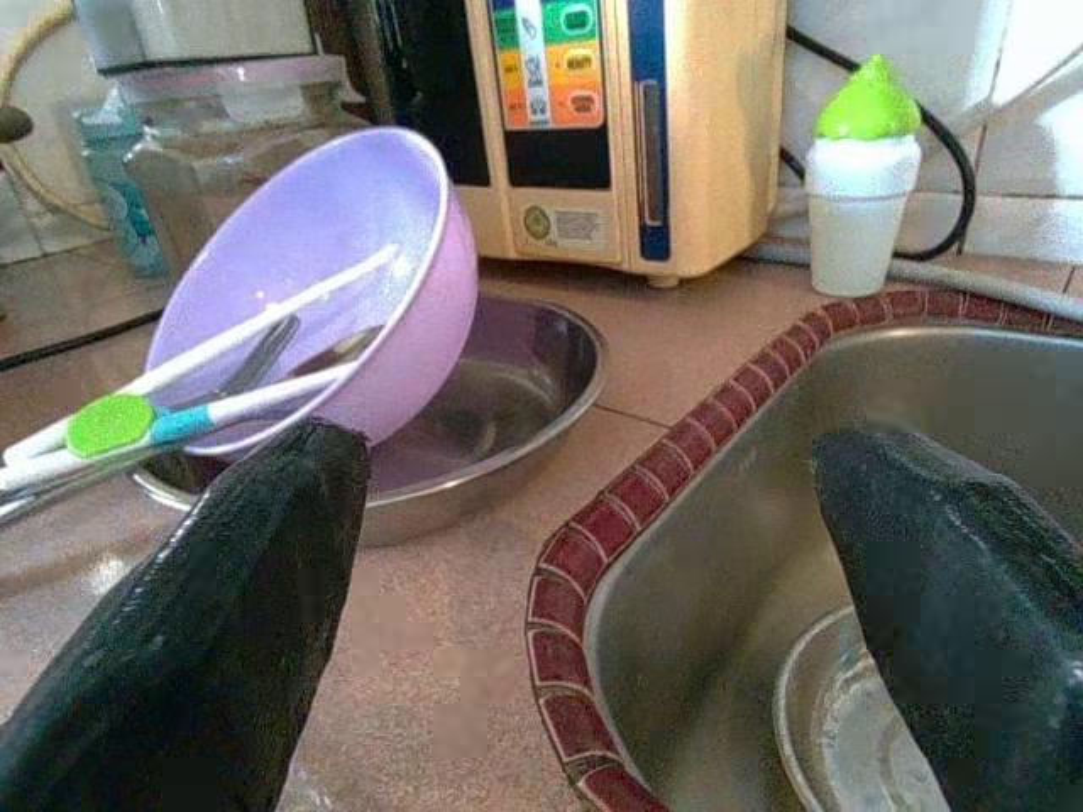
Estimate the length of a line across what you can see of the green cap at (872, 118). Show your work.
Physical size: about 3.4 cm
Opposite edges: (842, 88), (891, 137)
Size in pixels = sqrt((891 - 842)^2 + (137 - 88)^2) = 69 px
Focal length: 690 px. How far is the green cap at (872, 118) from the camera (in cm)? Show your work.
Depth = focal length * physical size / size in pixels = 690 * 3.4 / 69 = 34.0 cm
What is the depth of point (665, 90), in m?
0.322
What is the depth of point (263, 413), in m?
0.241
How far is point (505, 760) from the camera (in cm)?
14.8
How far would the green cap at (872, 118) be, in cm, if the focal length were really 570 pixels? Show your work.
Depth = focal length * physical size / size in pixels = 570 * 3.4 / 69 = 28.1 cm
